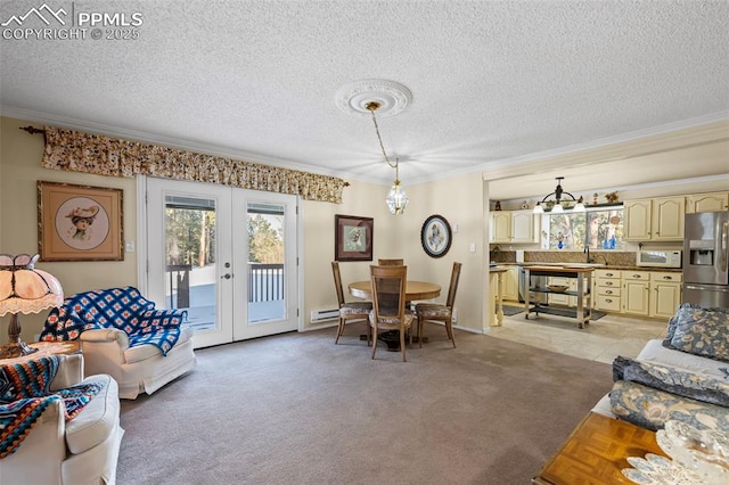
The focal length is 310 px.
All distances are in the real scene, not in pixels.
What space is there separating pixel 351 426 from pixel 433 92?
2567 millimetres

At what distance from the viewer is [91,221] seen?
10.3 ft

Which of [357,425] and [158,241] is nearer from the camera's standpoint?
[357,425]

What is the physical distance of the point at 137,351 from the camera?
101 inches

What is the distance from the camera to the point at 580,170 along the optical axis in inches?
187

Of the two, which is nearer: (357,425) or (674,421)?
(674,421)

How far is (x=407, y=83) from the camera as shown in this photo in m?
2.34

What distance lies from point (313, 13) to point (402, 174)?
374cm

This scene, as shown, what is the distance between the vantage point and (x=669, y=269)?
5.28 meters

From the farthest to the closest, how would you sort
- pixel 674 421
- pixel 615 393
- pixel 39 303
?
pixel 39 303 → pixel 615 393 → pixel 674 421

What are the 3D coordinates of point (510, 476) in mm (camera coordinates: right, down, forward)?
(796, 1272, 1698)

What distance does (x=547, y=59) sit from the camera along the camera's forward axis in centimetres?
203

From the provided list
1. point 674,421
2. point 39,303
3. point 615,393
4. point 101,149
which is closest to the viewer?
point 674,421

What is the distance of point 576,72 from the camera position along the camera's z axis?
7.12 ft

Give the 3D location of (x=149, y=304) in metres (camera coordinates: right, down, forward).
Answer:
(-2.21, 0.64, 3.21)

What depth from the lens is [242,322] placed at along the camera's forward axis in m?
4.12

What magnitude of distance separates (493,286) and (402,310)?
7.18ft

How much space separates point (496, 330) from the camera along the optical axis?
15.4 ft

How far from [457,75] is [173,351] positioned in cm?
333

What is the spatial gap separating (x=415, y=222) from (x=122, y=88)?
431 cm

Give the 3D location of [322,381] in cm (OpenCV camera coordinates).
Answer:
(-39, 130, 290)

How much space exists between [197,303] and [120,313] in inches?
34.1
